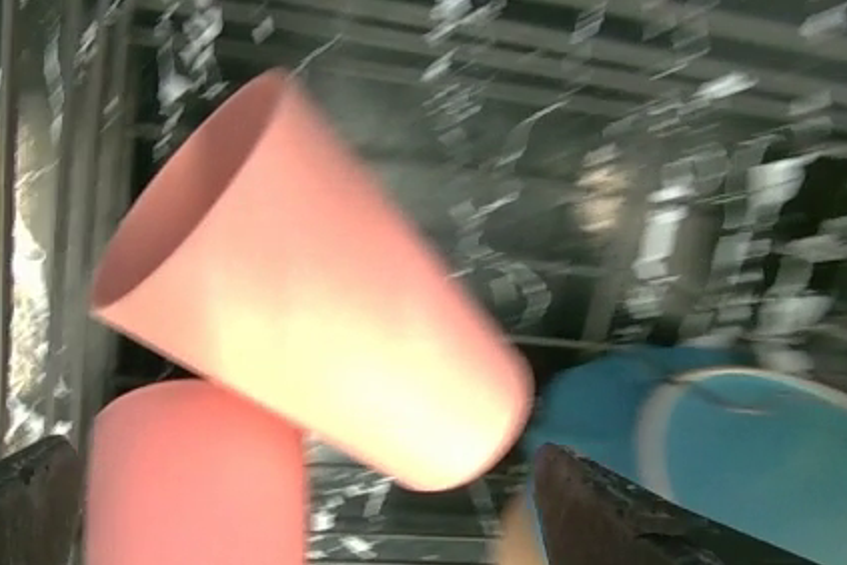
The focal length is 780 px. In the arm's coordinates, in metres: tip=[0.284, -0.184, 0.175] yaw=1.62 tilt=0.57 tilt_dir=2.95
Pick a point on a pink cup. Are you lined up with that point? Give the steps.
Pink cup: pixel (263, 263)
Where the gripper would land: (277, 353)
Offset right in the image ≈ -0.005 m
Offset up in the image ≈ 0.026 m
Image right, in the arm's axes = (cos(yaw), sin(yaw)) = (cos(1.62), sin(1.62)) = (-0.049, 0.999)
Image up, in the arm's axes = (-sin(yaw), cos(yaw)) = (-0.999, -0.049)
Move = offset right · image right + offset up · image up = -0.005 · (-0.049, 0.999) + 0.026 · (-0.999, -0.049) = (-0.026, -0.006) m
New position = tip + move = (0.284, -0.184) + (-0.026, -0.006) = (0.258, -0.190) m
Length of the move = √((-0.026)² + (-0.006)²) = 0.027 m
Lined up (within 0.02 m)? 0.027 ≥ 0.02, so no
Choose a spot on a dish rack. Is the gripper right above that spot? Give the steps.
Dish rack: pixel (653, 97)
Where the gripper would land: (277, 353)
Offset right in the image ≈ 0.158 m
Offset up in the image ≈ 0.068 m
Image right, in the arm's axes = (cos(yaw), sin(yaw)) = (cos(1.62), sin(1.62)) = (-0.049, 0.999)
Image up, in the arm's axes = (-sin(yaw), cos(yaw)) = (-0.999, -0.049)
Move = offset right · image right + offset up · image up = 0.158 · (-0.049, 0.999) + 0.068 · (-0.999, -0.049) = (-0.076, 0.155) m
New position = tip + move = (0.284, -0.184) + (-0.076, 0.155) = (0.208, -0.029) m
Length of the move = √((-0.076)² + 0.155²) = 0.173 m
Lined up (within 0.02 m)? 0.173 ≥ 0.02, so no
